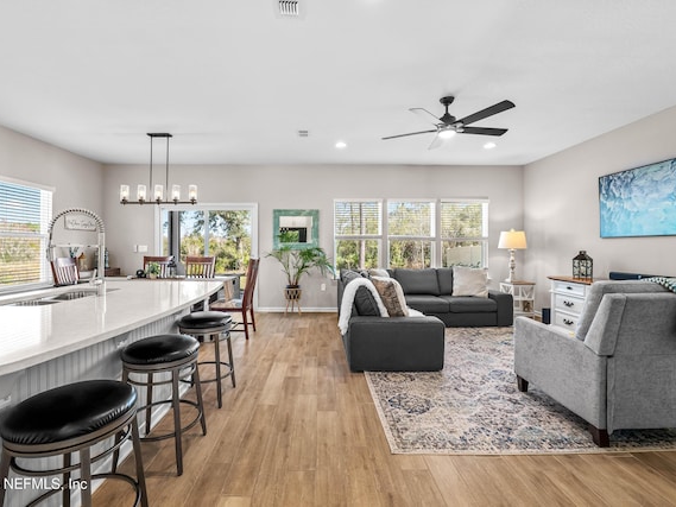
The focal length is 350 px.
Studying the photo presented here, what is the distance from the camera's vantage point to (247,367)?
11.3ft

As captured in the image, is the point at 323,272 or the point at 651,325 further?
the point at 323,272

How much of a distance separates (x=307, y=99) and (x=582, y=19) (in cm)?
226

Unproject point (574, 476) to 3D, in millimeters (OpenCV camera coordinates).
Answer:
(1240, 1172, 1839)

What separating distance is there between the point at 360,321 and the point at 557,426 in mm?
1658

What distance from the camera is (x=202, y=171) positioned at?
6.27m

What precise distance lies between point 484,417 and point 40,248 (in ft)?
19.4

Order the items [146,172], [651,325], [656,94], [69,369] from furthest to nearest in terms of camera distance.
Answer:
[146,172] > [656,94] > [651,325] > [69,369]

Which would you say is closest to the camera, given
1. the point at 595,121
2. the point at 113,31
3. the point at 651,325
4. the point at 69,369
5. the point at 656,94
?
the point at 69,369

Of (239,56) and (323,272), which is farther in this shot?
(323,272)

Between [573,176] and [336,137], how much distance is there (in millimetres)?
3541

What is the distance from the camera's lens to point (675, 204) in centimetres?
362

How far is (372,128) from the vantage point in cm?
435

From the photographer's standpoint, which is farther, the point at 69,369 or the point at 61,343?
the point at 69,369

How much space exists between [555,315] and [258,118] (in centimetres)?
450

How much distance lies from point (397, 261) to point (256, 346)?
10.5 feet

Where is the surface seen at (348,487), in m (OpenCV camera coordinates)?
(0.05, 1.17, 1.75)

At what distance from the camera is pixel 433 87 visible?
3237mm

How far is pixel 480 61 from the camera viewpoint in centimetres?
280

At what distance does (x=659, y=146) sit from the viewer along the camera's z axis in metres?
3.83

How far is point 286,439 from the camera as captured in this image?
7.13ft

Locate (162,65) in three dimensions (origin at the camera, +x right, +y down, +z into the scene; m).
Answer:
(-1.44, -1.54, 2.86)

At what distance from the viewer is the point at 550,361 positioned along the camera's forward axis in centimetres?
244
